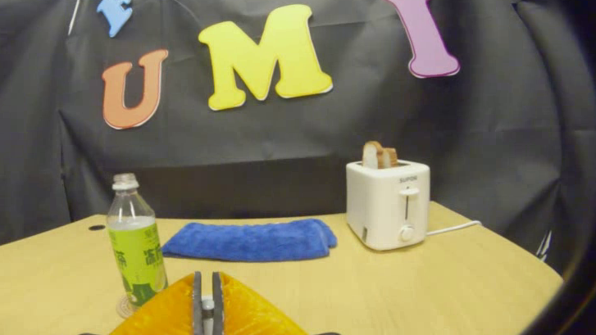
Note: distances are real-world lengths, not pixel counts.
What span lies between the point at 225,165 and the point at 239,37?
413 mm

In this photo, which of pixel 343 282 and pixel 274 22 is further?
pixel 274 22

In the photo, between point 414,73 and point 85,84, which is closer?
point 414,73

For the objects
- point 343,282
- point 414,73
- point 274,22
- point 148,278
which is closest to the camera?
point 148,278

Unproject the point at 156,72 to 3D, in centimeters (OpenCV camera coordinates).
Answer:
(-42.9, -36.2, 74.1)

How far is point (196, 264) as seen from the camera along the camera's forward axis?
0.42 m

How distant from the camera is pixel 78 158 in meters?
0.81

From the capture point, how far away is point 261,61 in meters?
0.67

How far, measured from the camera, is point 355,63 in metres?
0.61

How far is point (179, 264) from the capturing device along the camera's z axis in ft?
1.38

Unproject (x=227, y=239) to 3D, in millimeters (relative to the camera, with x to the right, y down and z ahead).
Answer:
(-140, 170, 530)

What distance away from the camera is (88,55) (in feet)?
2.64

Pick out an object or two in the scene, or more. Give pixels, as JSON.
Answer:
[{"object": "table", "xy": [420, 299]}]

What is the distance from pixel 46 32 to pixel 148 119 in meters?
0.86

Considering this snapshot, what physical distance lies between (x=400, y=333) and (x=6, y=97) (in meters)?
1.43

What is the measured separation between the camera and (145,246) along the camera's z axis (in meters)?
0.24

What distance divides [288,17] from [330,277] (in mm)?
685

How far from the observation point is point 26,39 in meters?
0.61
